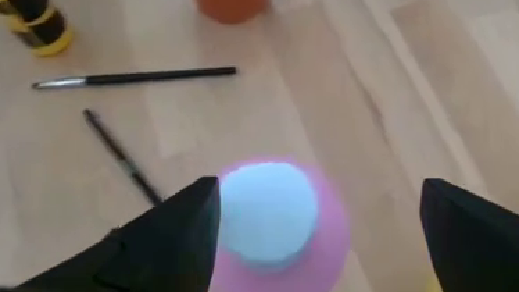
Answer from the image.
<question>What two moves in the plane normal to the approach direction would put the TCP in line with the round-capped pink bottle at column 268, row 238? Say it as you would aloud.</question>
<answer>left: fourteen millimetres / down: eleven millimetres</answer>
